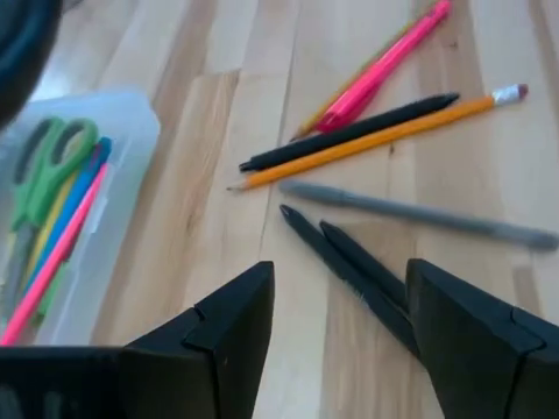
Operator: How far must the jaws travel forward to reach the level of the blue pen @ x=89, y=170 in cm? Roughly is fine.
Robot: 17
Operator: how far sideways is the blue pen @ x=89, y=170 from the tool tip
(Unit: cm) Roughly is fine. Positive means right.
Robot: -17
